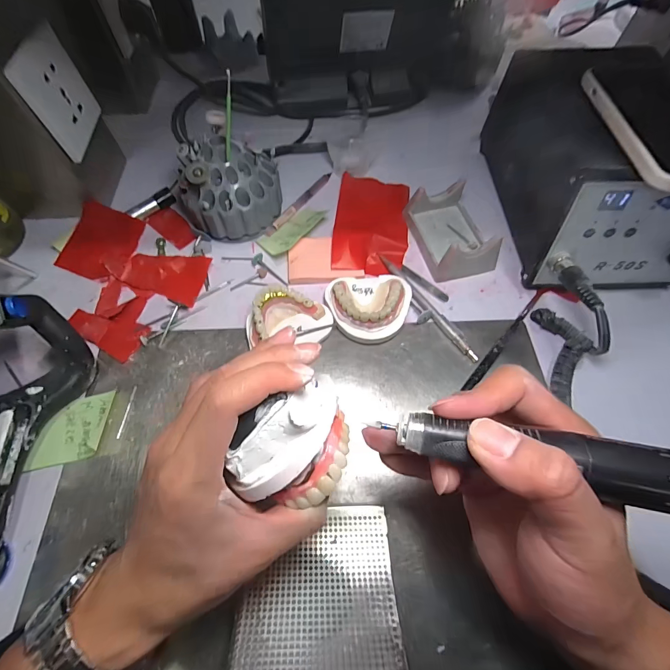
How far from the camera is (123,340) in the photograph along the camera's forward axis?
31.7 centimetres

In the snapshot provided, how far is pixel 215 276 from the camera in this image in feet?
1.139

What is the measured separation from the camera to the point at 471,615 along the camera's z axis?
0.788ft

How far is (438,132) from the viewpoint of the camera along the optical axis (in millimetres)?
449

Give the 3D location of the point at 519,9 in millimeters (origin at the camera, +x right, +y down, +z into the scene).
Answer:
(329, -582, 594)

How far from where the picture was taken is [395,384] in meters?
0.302

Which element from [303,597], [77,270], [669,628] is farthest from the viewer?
[77,270]

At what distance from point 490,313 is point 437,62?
37.8 centimetres

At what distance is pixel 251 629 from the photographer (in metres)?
0.213

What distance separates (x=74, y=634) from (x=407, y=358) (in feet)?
0.877

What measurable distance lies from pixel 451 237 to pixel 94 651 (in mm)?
398

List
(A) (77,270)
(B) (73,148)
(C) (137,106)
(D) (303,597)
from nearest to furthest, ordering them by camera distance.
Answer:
(D) (303,597) → (B) (73,148) → (A) (77,270) → (C) (137,106)

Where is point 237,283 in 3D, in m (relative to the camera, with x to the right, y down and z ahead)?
(-0.100, -0.054, 0.345)

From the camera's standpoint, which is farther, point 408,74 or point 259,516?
point 408,74

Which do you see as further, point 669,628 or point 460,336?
point 460,336

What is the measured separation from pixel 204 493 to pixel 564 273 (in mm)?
313

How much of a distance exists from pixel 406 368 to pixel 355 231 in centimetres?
15.3

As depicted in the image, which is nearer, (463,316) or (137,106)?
(463,316)

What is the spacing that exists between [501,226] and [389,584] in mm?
351

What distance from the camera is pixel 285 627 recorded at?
21.8 centimetres

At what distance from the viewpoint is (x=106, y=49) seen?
0.400 metres

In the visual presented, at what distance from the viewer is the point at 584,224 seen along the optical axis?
0.290 meters

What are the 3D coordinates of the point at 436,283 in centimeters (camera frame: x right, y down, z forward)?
(10.2, -5.4, 35.2)
